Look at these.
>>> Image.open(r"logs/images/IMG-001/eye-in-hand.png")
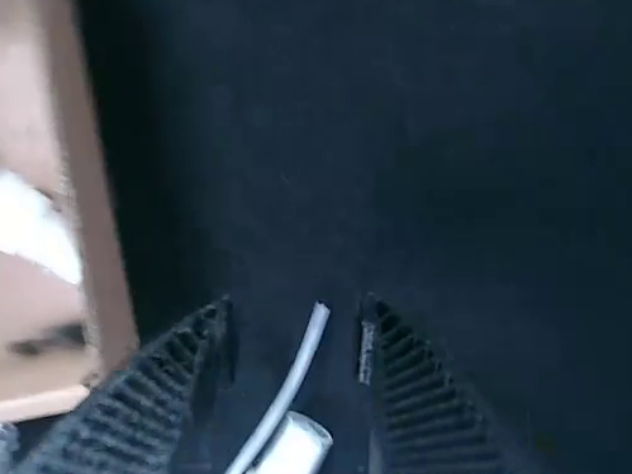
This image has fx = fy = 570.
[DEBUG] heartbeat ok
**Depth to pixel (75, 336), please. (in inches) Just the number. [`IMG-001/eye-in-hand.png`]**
8.1

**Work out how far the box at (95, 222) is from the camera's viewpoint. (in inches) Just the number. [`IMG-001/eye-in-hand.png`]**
6.9

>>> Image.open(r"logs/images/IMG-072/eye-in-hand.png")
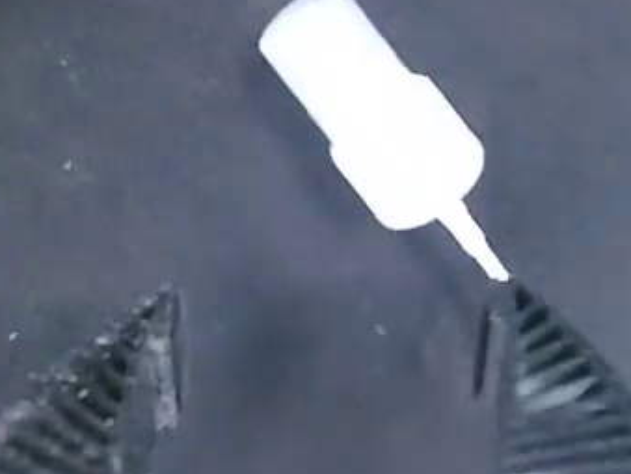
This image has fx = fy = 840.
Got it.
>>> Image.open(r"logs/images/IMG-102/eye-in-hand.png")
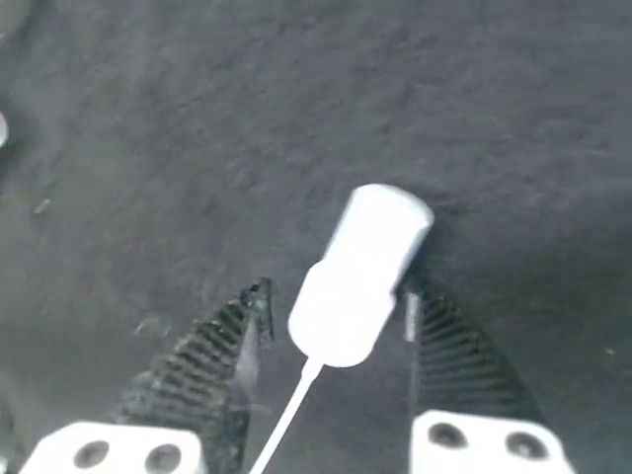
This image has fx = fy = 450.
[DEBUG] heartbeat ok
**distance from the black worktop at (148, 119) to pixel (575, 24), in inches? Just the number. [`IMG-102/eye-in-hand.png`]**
3.8

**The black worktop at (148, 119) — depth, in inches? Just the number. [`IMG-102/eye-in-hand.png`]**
4.5

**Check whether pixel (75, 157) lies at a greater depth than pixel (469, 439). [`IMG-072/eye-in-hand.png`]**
No

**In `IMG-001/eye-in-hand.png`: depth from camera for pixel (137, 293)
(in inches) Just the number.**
8.1

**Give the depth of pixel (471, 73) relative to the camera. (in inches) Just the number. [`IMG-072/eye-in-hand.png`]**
6.8

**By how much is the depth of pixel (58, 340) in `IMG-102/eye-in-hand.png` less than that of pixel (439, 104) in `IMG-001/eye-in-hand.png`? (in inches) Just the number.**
1.7

